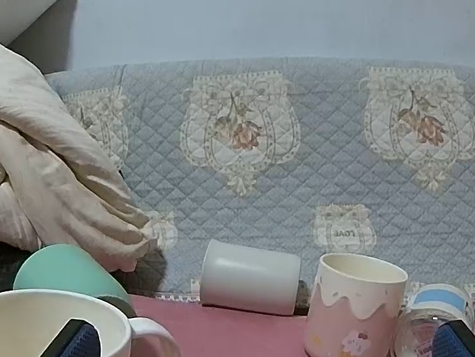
Query: With image x growing to the right, if the target is the plain white cup located at (252, 277) and the gripper is at the pink drip-pattern cup located at (355, 311), is the error (target x minus gripper x) positive or negative?
Result: negative
Query: Which half, top or bottom, does the pink drip-pattern cup located at (355, 311) occupy after the frame is given a three-quarter turn clockwise?
Result: top
